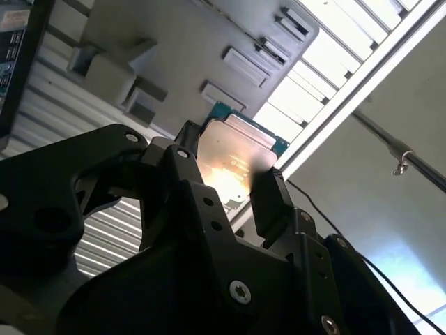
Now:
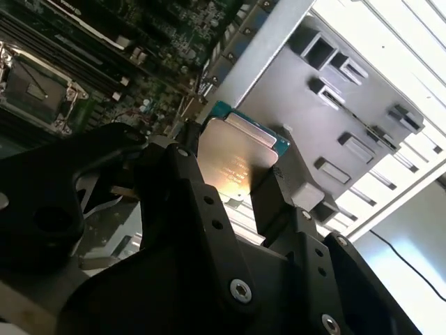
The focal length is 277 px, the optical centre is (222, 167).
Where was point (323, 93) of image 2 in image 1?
out of view
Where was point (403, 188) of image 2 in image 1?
[318, 125]
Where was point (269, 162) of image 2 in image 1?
moved
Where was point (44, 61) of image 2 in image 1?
out of view
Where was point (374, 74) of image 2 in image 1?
out of view
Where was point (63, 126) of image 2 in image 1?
out of view
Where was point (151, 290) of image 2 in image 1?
on the gripper
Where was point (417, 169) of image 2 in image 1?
[328, 100]
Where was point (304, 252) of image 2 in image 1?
on the gripper
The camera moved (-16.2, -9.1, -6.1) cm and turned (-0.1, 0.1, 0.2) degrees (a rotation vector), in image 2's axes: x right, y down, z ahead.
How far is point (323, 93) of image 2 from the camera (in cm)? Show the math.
In image 1: out of view, so can't triangulate
Depth by eye ~ 32.6 cm
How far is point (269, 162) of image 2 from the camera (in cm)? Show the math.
In image 1: it moved, so can't triangulate
Depth by eye ~ 14.5 cm
